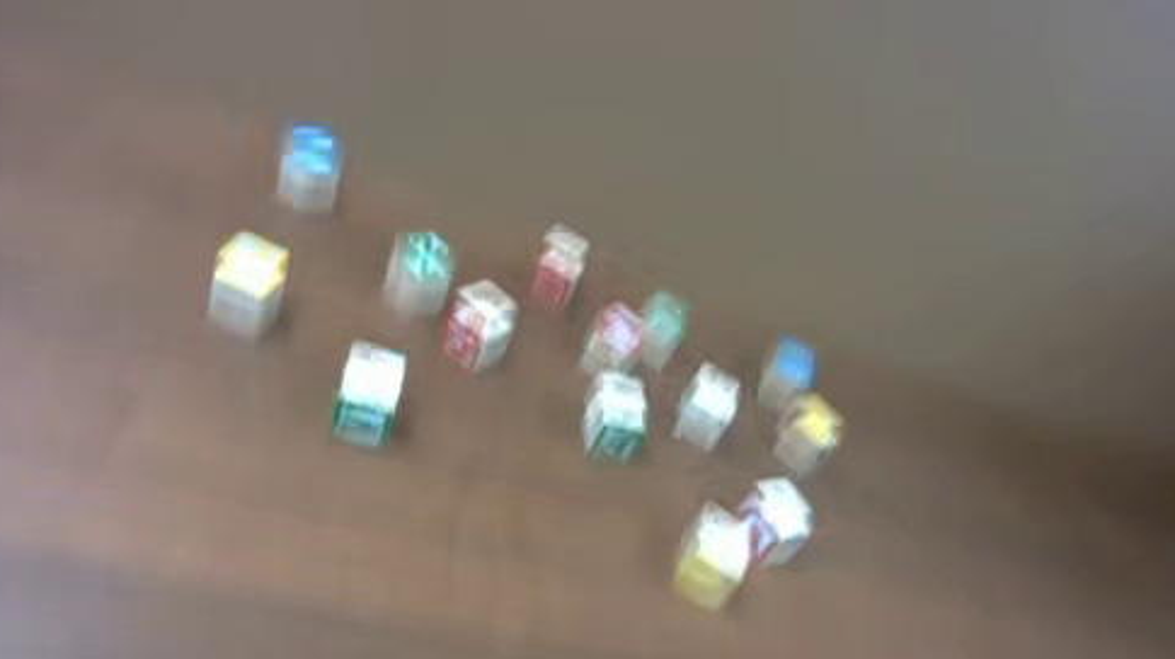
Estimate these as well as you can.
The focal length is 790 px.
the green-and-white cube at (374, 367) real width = 2.9 centimetres.
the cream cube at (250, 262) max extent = 5.8 centimetres.
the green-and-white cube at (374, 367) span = 5.4 centimetres.
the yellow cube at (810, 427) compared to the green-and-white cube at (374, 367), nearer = The green-and-white cube.
